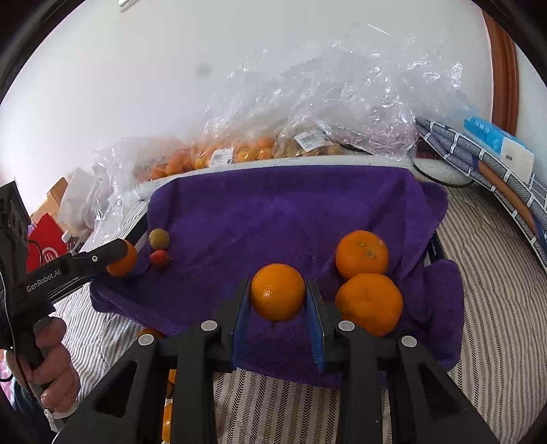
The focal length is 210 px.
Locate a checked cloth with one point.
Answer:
(495,178)

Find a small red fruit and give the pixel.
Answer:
[159,258]

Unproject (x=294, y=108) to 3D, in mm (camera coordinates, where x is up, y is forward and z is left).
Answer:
(208, 311, -30)

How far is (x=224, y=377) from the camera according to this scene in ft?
0.402

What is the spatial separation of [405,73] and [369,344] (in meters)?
0.277

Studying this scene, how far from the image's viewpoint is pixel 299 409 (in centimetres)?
9.8

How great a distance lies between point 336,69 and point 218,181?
0.258 m

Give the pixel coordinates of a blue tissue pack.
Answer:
(495,140)

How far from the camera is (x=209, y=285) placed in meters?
0.181

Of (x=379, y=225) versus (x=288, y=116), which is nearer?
(x=379, y=225)

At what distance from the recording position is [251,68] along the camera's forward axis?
0.994 ft

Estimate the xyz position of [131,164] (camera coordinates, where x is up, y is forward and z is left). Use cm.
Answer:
(12.7, 31.1, 27.2)

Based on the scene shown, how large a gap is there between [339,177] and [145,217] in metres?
0.256

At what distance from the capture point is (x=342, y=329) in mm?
75

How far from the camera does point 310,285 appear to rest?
4.28 inches

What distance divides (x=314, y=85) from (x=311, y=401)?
1.307 ft

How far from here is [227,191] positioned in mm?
273

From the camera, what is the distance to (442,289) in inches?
4.12

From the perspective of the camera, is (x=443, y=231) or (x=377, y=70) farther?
(x=377, y=70)

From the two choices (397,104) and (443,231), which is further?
(397,104)
